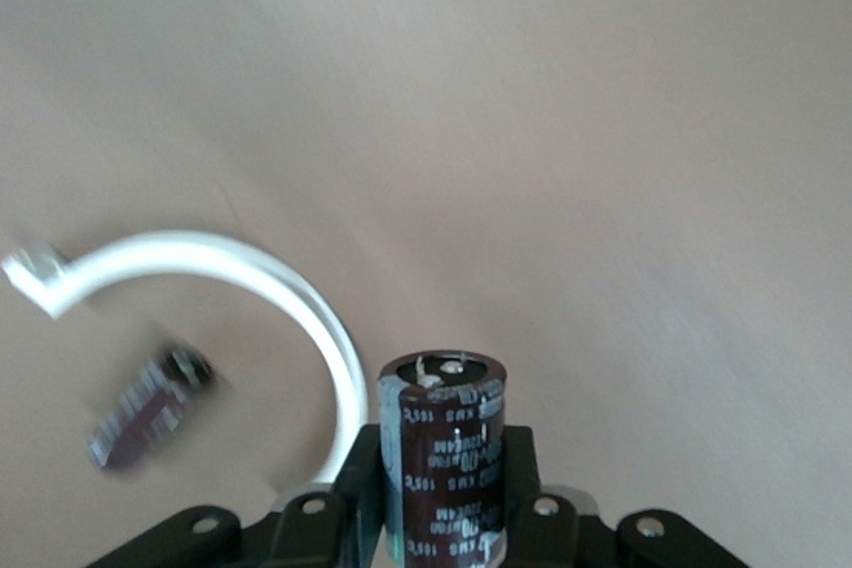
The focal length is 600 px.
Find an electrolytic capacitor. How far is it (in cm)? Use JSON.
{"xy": [156, 403], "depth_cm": 27.9}
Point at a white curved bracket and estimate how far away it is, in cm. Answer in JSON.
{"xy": [50, 280], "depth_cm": 26.7}
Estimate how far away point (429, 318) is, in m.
0.297
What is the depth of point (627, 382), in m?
0.309
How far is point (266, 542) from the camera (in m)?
0.112
